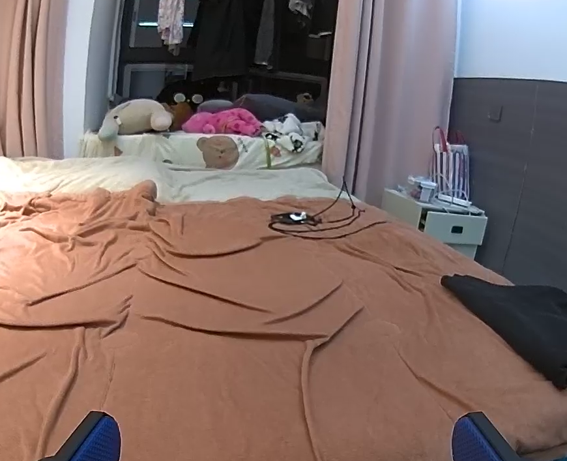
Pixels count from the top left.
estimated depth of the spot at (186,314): 573 mm
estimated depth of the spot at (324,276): 760 mm
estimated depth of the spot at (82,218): 966 mm
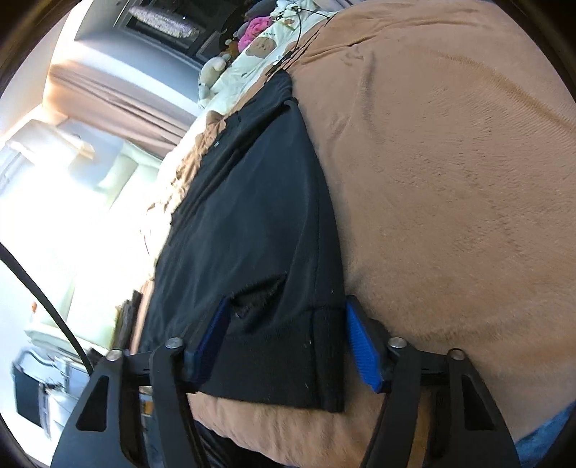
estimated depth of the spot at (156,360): 62 mm
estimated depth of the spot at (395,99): 159 mm
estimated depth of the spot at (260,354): 147 mm
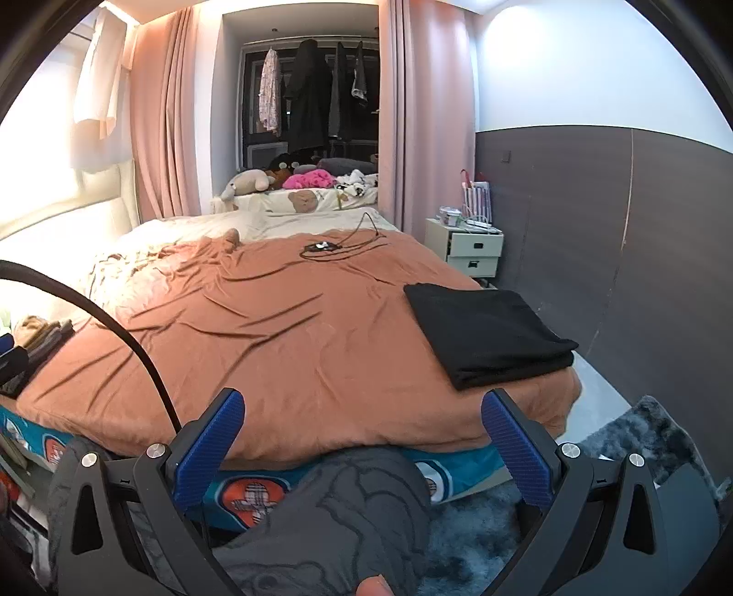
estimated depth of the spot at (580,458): 57 mm
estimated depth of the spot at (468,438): 262 mm
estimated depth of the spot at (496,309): 371 mm
